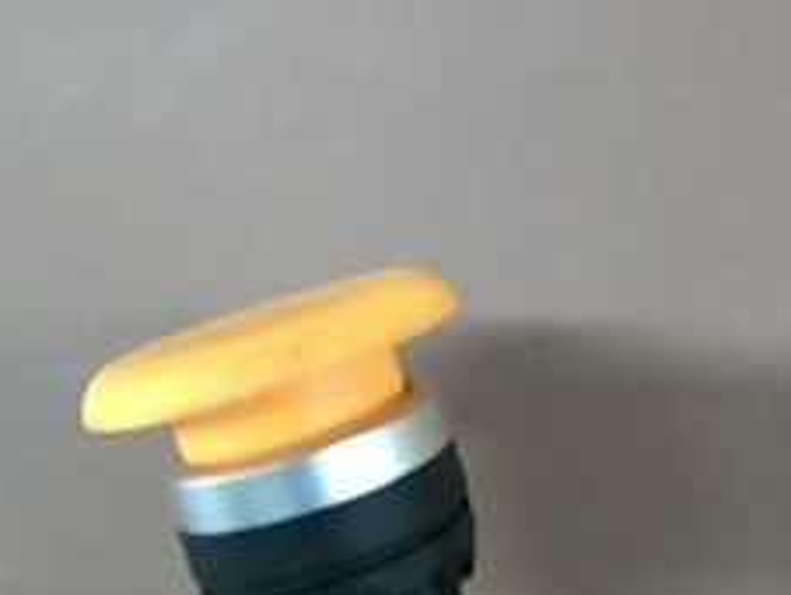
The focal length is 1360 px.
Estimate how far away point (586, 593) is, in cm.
20.2
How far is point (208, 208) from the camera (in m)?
0.205
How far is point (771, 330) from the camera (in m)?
0.201
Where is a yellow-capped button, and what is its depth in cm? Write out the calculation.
Pixel: (267, 383)
Opposite edges: (253, 311), (301, 453)
Size in pixels = √((301 - 253)² + (453 - 311)²) = 150 px
Actual size ≈ 1.4 cm
Distance = focal length · actual size / size in pixels = 1360 · 1.4 / 150 = 12.7 cm
